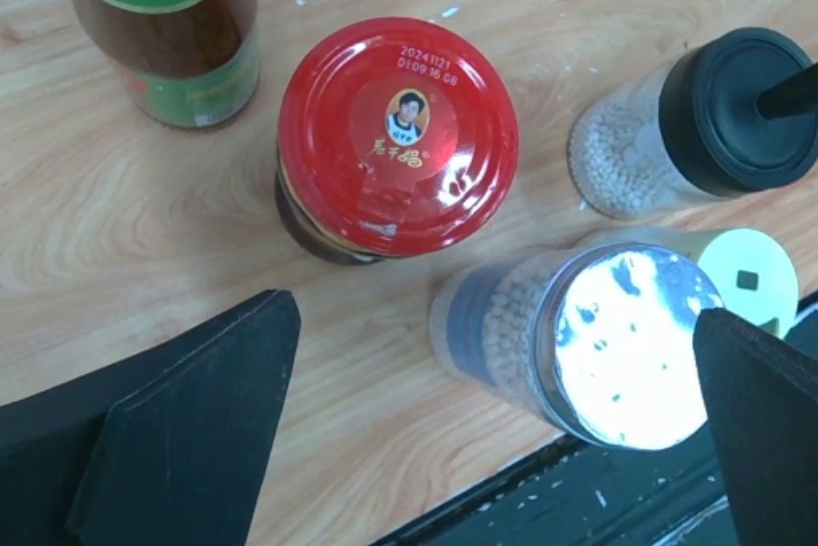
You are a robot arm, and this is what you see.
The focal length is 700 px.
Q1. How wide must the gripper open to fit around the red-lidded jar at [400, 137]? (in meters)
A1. 0.066 meters

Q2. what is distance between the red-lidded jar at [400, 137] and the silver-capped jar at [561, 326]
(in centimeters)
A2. 6.6 centimeters

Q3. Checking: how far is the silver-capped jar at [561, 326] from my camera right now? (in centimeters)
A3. 18.3 centimeters

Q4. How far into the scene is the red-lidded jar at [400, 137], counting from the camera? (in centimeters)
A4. 18.6 centimeters

